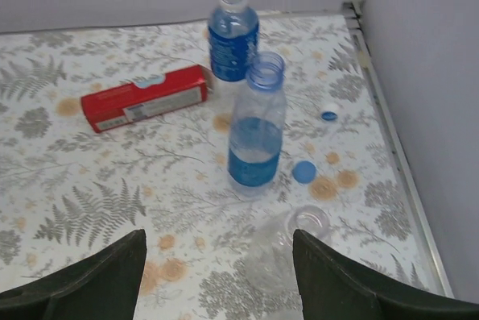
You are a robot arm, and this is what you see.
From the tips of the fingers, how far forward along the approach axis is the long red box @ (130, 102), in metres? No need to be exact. 0.32
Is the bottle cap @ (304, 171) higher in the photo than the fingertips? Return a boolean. True
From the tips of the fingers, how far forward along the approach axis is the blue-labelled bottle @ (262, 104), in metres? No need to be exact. 0.16
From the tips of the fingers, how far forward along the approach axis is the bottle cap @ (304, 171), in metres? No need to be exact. 0.24
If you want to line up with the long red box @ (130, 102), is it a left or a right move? left
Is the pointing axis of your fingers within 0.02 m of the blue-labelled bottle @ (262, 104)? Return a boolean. False
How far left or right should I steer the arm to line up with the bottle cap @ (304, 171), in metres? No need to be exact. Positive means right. +0.12
